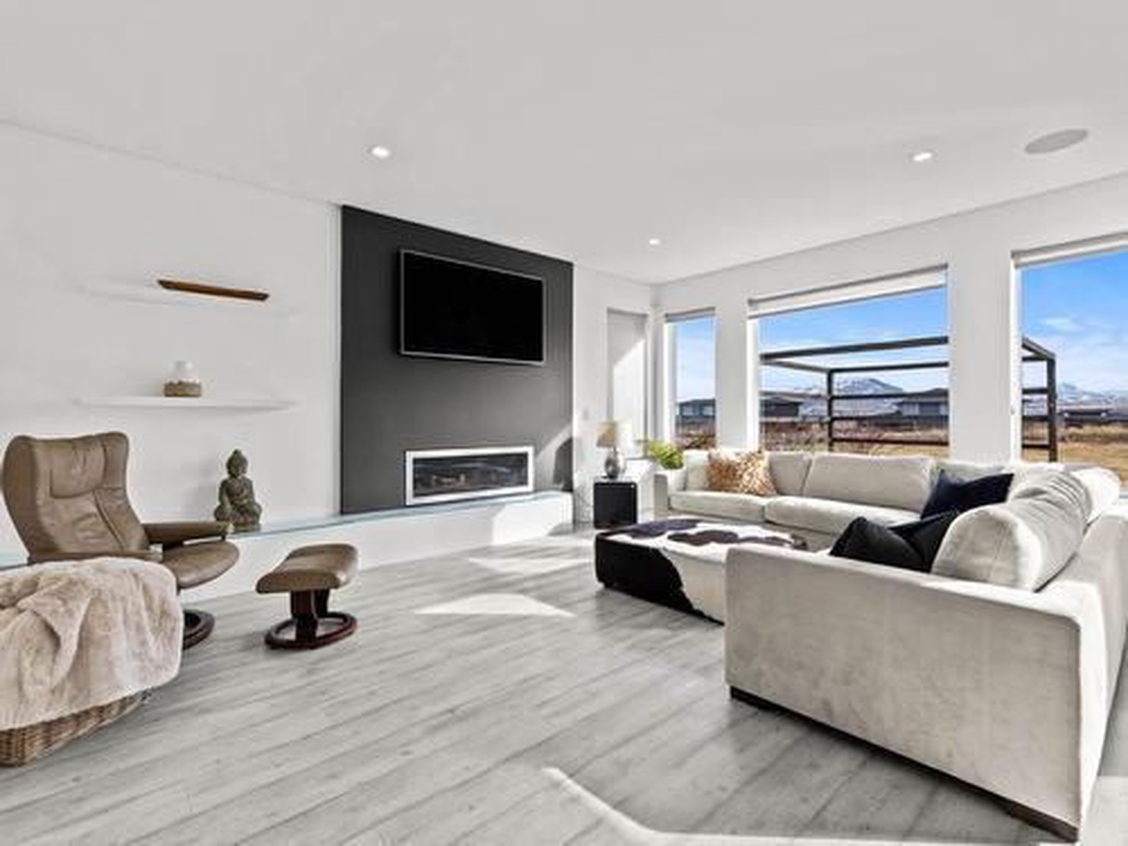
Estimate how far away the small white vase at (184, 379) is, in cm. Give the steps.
Edge pixels: (163, 385), (202, 385)
True span ≈ 23.7 cm
Apparent span = 202 − 163 = 39 px
Focal length ≈ 590 px
Distance = focal length × true span ÷ apparent span = 590 × 23.7 ÷ 39 = 358.5 cm
